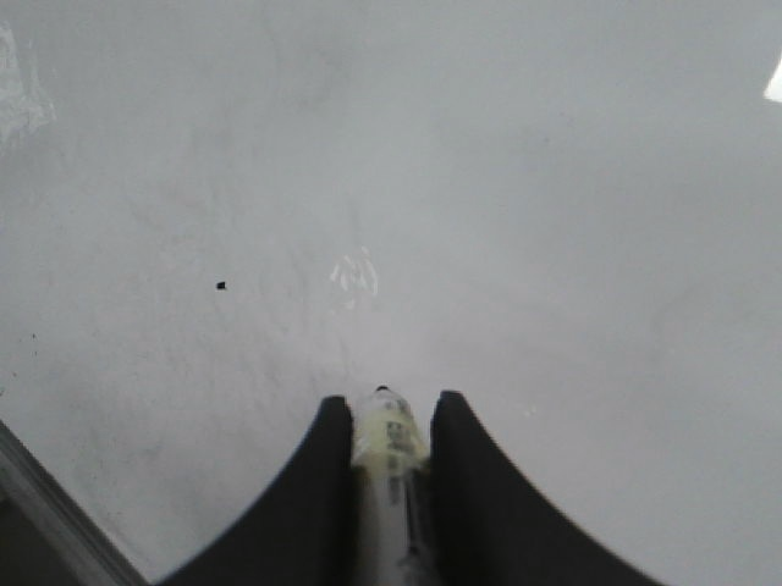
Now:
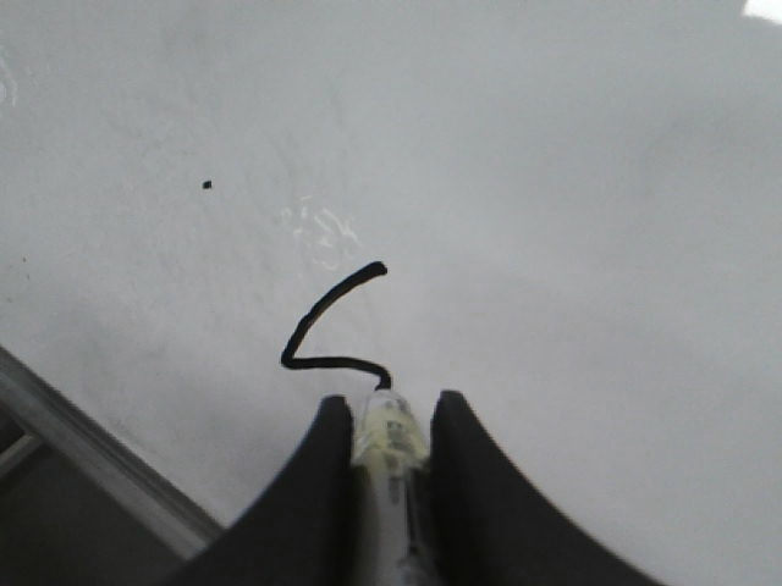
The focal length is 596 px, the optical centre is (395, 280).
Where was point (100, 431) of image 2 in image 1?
[89, 524]
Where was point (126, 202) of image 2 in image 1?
[140, 291]
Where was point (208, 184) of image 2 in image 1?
[222, 286]
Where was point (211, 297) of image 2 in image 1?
[214, 398]
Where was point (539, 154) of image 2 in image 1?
[554, 297]
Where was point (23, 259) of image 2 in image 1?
[33, 335]
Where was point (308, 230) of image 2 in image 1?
[317, 342]
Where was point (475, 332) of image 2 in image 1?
hidden
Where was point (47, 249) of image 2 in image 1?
[57, 328]
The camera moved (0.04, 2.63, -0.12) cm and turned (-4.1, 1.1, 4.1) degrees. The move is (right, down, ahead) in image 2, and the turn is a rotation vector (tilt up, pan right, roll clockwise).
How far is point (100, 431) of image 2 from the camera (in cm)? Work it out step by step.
Match in image 1: (89, 524)
Lens distortion: small
Corrected for the turn = (89, 524) rotated by (4.1, -1.1, -4.1) degrees = (100, 499)
Shift in y = 499 - 431 = 68 px
Pixels from centre = 499 - 280 = 219 px
Depth = (focal length · move down - pixels from centre · move ahead) / shift = (596 · 2.63 - 219 · (-0.12)) / 68 = (1567.48 - (-26.28)) / 68 = 1593.76 / 68 = 23.4 cm
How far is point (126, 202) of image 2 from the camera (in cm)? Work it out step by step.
Match in image 1: (140, 291)
Lens distortion: small
Corrected for the turn = (140, 291) rotated by (4.1, -1.1, -4.1) degrees = (126, 267)
Shift in y = 267 - 202 = 65 px
Pixels from centre = 267 - 280 = -13 px
Depth = (focal length · move down - pixels from centre · move ahead) / shift = (596 · 2.63 - (-13) · (-0.12)) / 65 = (1567.48 - 1.56) / 65 = 1565.92 / 65 = 24.1 cm
